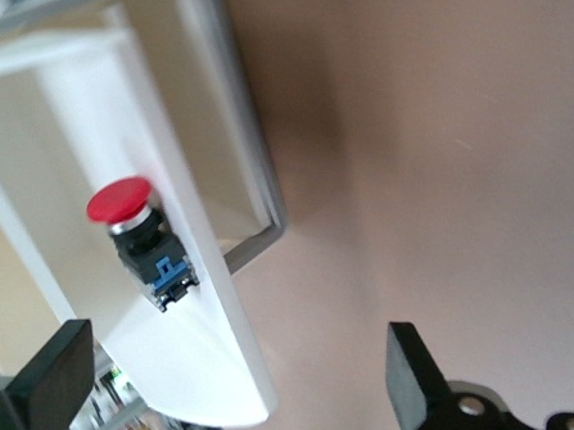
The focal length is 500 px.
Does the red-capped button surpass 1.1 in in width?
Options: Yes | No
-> Yes
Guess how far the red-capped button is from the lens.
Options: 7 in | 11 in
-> 11 in
